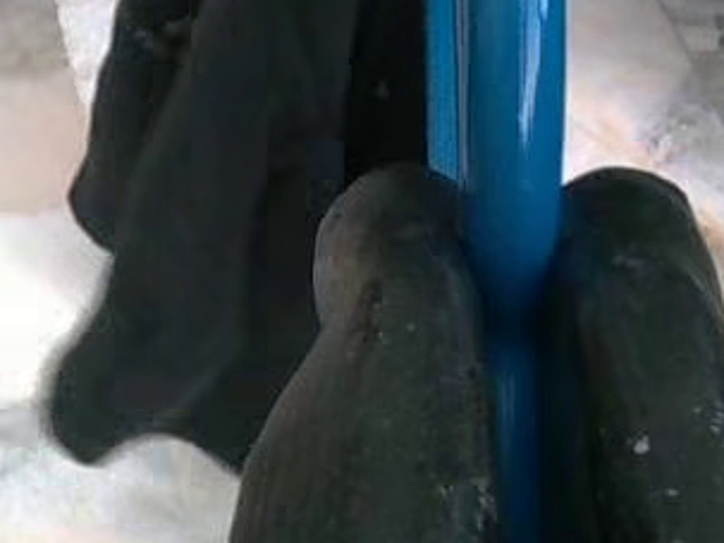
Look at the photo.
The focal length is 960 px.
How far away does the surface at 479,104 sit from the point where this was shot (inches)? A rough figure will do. 3 in
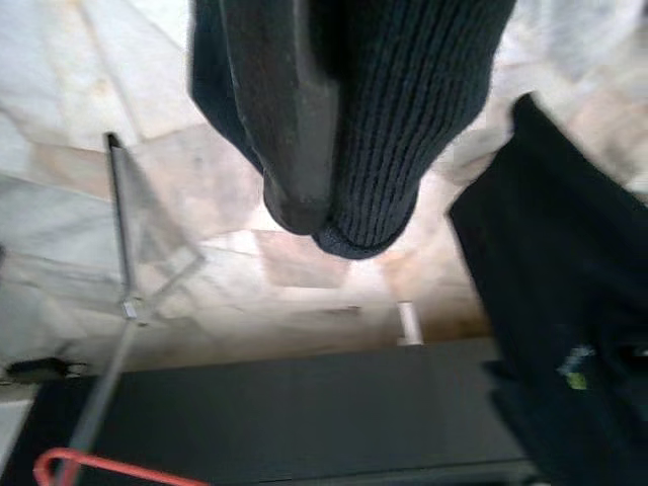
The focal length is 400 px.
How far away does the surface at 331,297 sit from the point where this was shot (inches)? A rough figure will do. 51 in
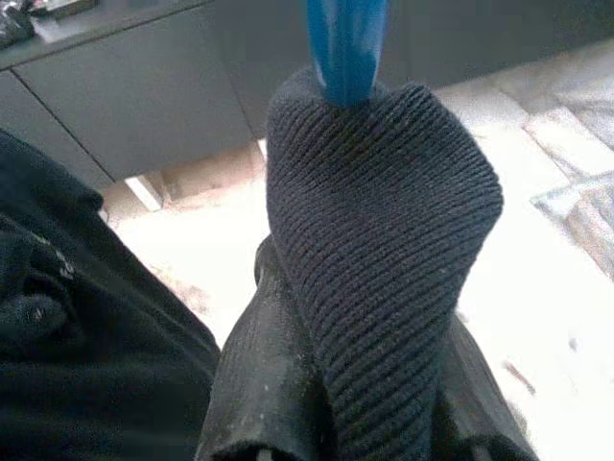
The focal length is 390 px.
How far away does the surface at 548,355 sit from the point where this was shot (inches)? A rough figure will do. 27 in
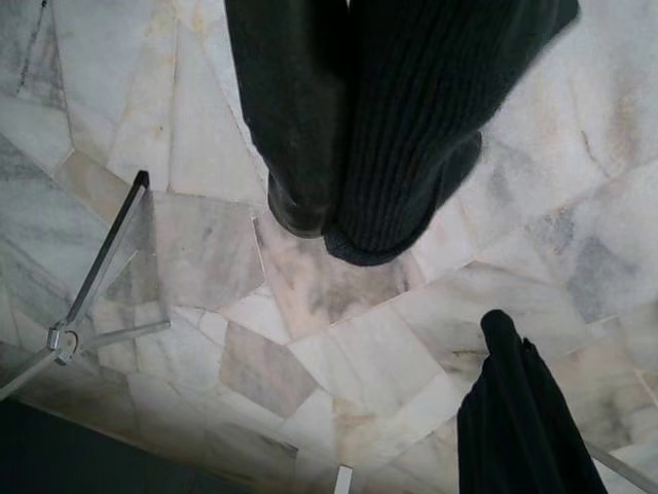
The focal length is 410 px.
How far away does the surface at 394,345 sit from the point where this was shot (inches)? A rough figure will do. 37 in
